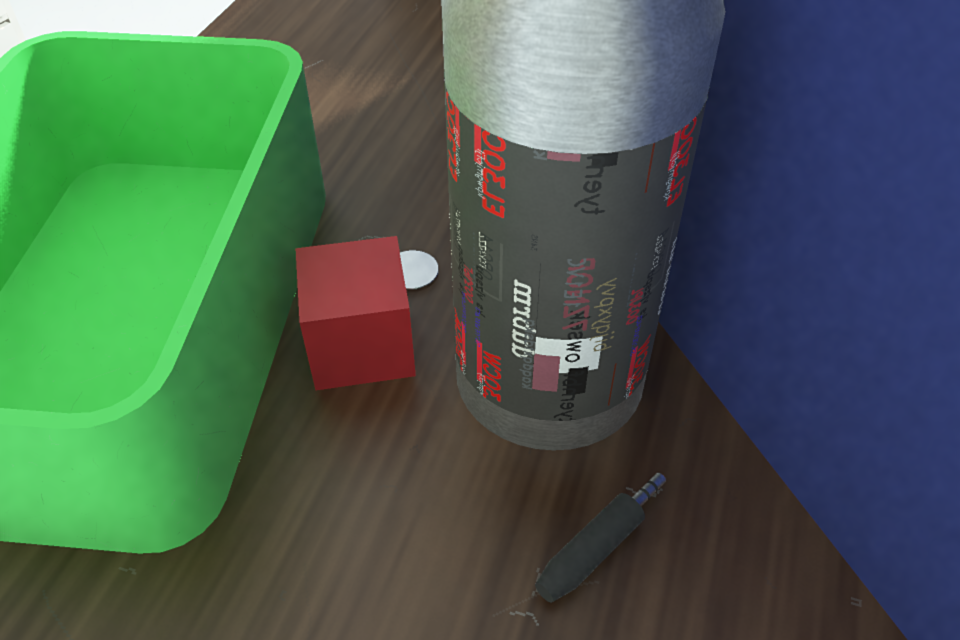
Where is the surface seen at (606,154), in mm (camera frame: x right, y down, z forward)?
(26, -34, 179)

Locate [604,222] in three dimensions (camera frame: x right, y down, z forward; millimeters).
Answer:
(28, -22, 193)

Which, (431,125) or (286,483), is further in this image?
(431,125)

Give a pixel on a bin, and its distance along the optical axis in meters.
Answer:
(124, 265), 0.309 meters

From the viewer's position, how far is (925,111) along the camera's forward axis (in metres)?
0.165

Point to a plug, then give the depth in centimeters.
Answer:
[595,542], 22.8 centimeters

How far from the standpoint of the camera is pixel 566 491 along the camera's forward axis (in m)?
0.250

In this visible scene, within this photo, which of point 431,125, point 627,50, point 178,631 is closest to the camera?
point 627,50

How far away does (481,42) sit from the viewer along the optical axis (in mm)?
171

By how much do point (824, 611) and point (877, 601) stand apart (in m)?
0.015

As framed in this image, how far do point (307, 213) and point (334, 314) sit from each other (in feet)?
0.236

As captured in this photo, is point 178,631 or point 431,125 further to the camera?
point 431,125

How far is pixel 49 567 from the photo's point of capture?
234mm

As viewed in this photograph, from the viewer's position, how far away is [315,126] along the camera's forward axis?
1.215 ft

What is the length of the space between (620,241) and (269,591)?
0.424 ft

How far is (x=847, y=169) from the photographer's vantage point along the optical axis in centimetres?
18.9

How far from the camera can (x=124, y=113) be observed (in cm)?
33.0

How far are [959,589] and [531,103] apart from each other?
145mm

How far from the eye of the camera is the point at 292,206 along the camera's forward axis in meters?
0.293
